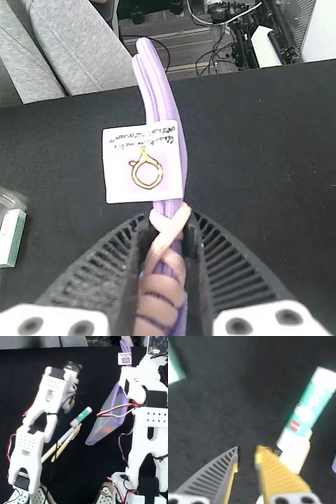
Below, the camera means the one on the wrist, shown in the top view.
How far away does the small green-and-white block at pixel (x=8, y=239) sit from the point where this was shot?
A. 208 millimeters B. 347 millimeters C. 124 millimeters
B.
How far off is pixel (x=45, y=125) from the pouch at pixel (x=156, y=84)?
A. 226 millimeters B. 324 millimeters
B.
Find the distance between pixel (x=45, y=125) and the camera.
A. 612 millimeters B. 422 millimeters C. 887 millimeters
B.
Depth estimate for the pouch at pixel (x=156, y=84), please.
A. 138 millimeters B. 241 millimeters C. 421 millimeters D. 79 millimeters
A.
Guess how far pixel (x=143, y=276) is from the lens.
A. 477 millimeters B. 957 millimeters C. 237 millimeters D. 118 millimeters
D.
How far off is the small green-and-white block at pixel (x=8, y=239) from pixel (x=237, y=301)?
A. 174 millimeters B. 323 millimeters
B.
